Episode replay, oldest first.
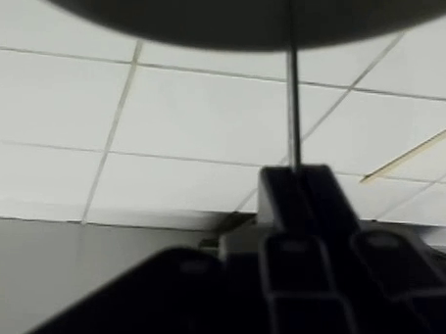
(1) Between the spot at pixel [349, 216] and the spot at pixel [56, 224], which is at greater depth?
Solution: the spot at pixel [56, 224]
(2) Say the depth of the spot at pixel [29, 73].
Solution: 350 mm
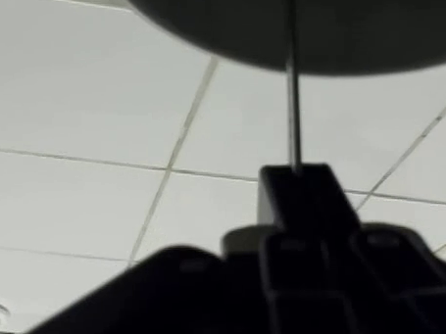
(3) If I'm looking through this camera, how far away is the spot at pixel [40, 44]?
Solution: 287 mm
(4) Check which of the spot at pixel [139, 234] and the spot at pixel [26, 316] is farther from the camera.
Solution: the spot at pixel [26, 316]
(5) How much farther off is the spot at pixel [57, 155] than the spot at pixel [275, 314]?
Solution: 254 mm
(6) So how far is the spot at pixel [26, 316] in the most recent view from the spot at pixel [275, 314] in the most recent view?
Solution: 475 mm
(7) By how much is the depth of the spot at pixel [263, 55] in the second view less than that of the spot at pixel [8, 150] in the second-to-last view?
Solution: 252 mm
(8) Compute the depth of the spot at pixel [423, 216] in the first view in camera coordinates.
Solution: 567 mm
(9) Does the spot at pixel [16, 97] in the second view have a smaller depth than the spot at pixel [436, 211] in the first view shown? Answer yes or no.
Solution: yes
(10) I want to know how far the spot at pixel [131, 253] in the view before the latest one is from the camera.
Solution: 586 mm
